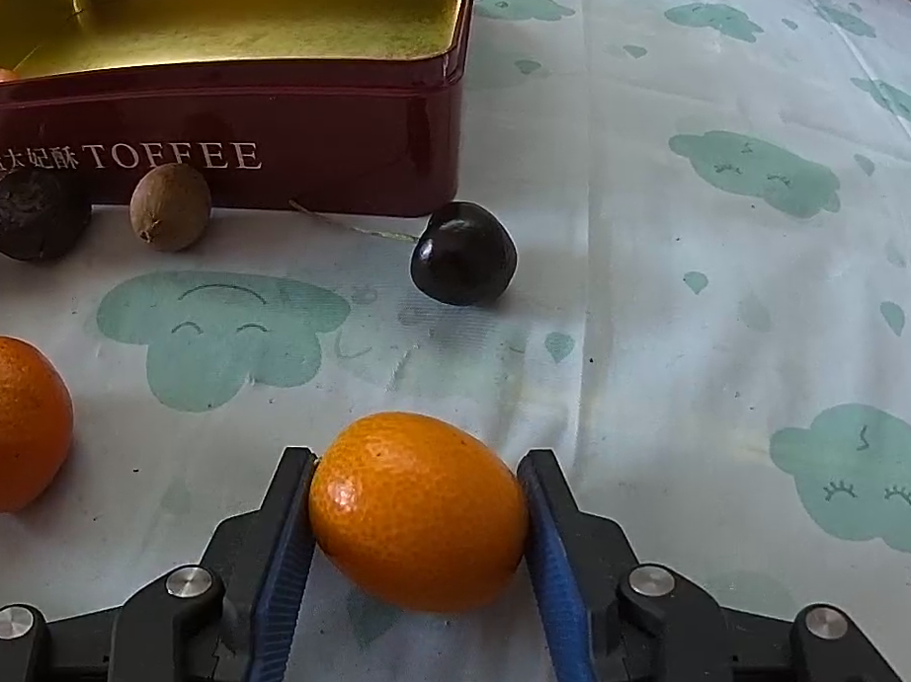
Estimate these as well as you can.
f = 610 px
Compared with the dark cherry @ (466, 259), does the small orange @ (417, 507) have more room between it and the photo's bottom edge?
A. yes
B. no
B

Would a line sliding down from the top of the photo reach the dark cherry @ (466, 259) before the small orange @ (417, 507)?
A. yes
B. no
A

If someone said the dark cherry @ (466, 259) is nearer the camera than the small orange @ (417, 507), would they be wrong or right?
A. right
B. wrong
B

